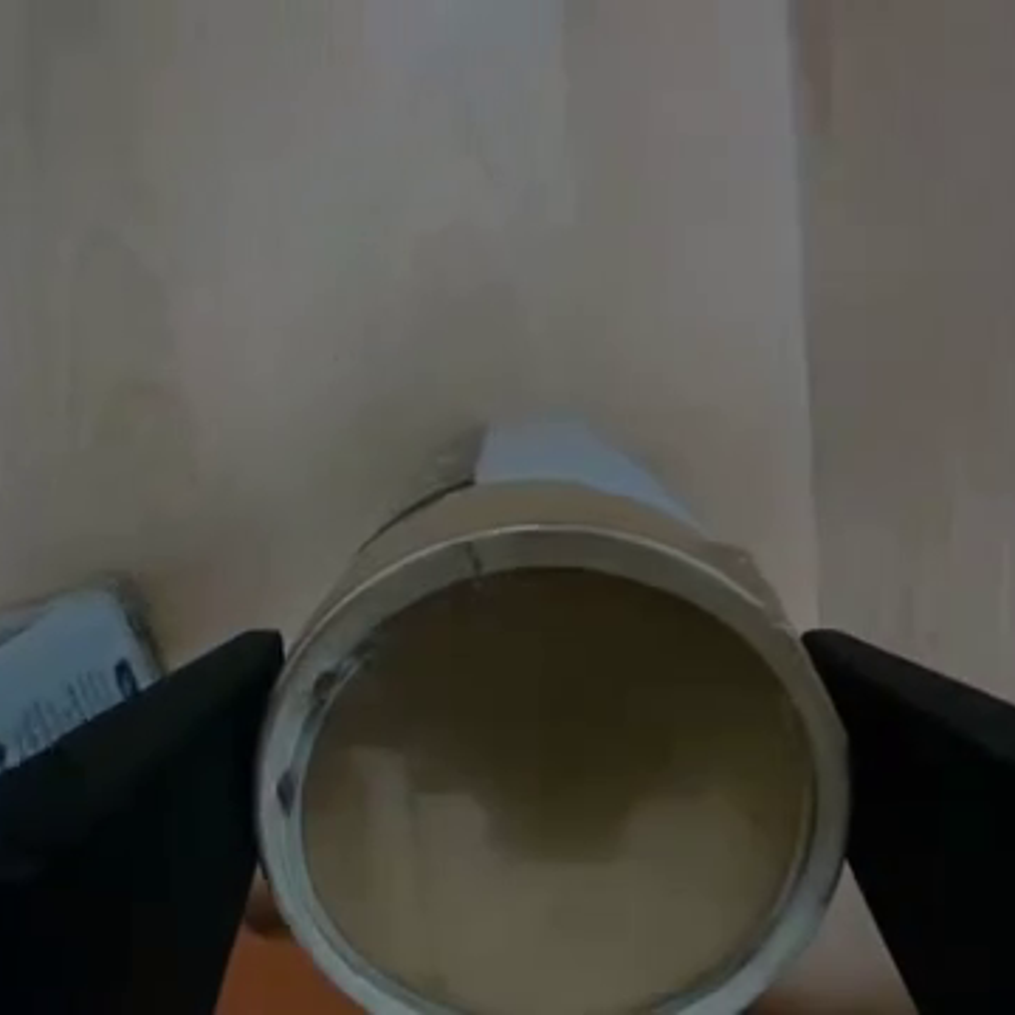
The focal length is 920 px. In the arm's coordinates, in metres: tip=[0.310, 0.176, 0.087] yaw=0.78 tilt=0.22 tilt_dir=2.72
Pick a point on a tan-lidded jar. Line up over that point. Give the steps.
Tan-lidded jar: at (539, 759)
Spot straight below the gripper: (545, 663)
Gap right in the image ≈ -0.001 m
Gap up in the image ≈ -0.003 m
Image right, in the arm's axes = (cos(yaw), sin(yaw)) = (cos(0.78), sin(0.78)) = (0.711, 0.703)
Image up, in the arm's axes = (-sin(yaw), cos(yaw)) = (-0.703, 0.711)
Move = gap right × image right + gap up × image up = -0.001 × (0.711, 0.703) + (-0.003) × (-0.703, 0.711) = (0.001, -0.003) m
Goal = tip + move = (0.310, 0.176) + (0.001, -0.003) = (0.311, 0.173) m
Distance to move = √(0.001² + (-0.003)²) = 0.003 m
Lined up before the move (within 0.02 m)? 0.003 < 0.02, so yes
